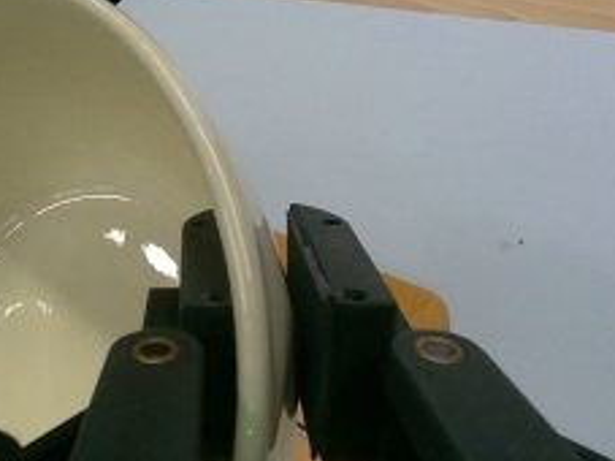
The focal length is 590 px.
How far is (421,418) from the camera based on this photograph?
6.5 centimetres

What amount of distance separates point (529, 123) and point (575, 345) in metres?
0.117

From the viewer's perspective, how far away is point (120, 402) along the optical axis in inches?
2.31

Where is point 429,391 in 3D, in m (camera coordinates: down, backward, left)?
(0.017, -0.066, -0.013)

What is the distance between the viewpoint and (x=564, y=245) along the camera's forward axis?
0.256m

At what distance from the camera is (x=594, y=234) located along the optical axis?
0.257 metres

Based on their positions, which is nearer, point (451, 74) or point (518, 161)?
point (518, 161)

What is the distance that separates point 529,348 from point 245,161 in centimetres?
16.6

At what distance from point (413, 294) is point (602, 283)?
6.9cm

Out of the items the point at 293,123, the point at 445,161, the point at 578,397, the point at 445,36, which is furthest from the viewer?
the point at 445,36

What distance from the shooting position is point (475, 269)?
25.5 cm

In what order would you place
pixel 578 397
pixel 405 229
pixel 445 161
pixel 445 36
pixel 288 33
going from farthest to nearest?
pixel 288 33 → pixel 445 36 → pixel 445 161 → pixel 405 229 → pixel 578 397

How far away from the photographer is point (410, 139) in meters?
0.308

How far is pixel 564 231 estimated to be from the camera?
0.260 meters

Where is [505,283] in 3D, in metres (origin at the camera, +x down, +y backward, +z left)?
(0.021, -0.250, -0.077)

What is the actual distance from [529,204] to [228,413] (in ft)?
0.734

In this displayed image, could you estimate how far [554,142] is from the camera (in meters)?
0.291

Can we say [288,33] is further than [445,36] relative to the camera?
Yes

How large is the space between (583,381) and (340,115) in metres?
0.175

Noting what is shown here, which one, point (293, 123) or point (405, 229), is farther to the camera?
point (293, 123)

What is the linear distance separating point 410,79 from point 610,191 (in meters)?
0.118

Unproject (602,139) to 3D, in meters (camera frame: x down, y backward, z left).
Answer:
(-0.041, -0.287, -0.130)

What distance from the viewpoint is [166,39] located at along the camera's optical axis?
416 mm
